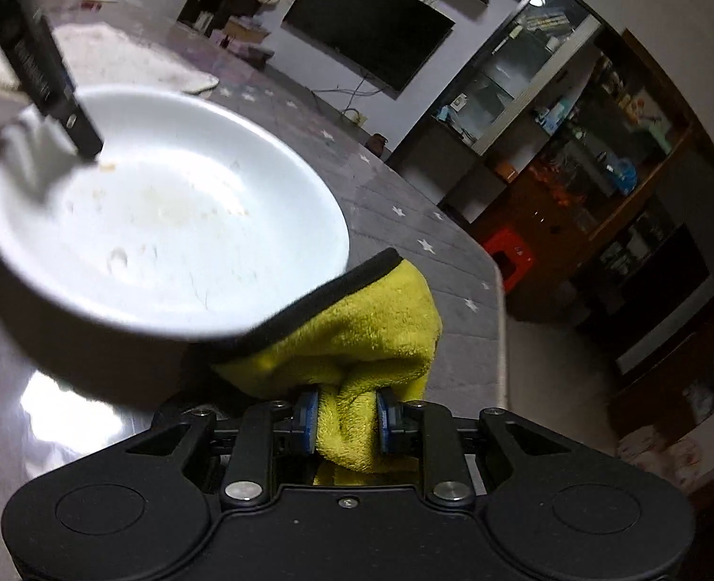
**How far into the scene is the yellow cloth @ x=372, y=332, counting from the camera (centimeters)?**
11cm.

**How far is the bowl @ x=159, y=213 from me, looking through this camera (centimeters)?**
19cm.

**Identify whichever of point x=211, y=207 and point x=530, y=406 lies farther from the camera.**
Point x=530, y=406.

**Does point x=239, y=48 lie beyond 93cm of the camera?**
Yep.

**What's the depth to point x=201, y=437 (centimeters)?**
7cm.

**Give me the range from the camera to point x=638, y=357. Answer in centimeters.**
344cm.

